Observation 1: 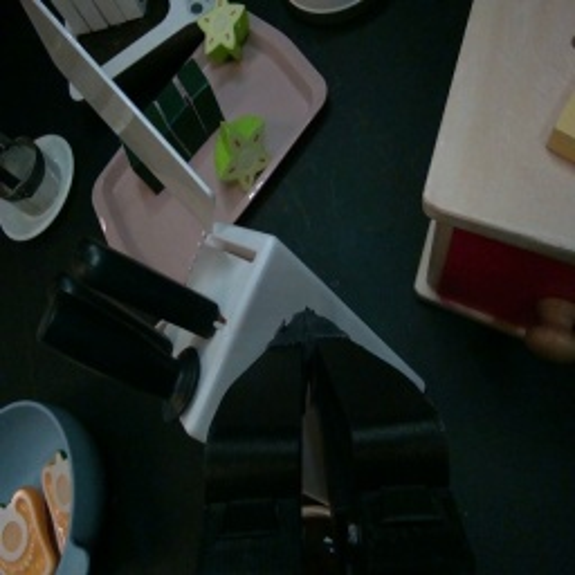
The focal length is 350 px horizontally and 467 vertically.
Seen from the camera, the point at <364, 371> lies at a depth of 9.5 cm.
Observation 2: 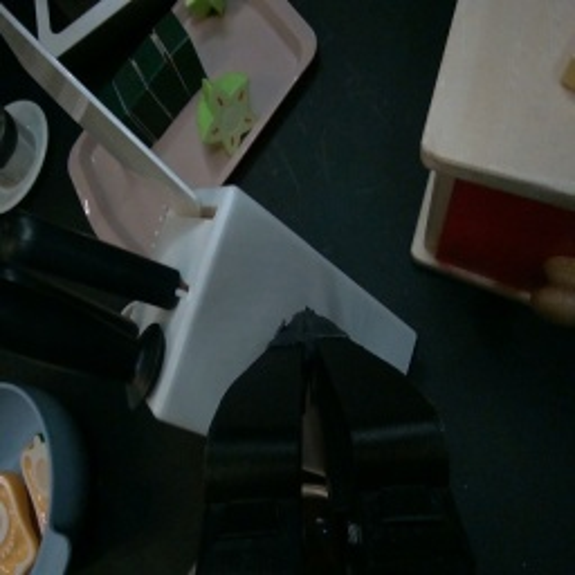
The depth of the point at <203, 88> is 26.3 cm.
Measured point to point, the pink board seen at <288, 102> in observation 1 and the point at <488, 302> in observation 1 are 20.1 cm apart.
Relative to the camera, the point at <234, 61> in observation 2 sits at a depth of 29.6 cm.
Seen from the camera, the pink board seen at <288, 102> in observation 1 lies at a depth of 30.8 cm.
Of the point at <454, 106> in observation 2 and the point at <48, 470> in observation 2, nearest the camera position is the point at <454, 106> in observation 2.
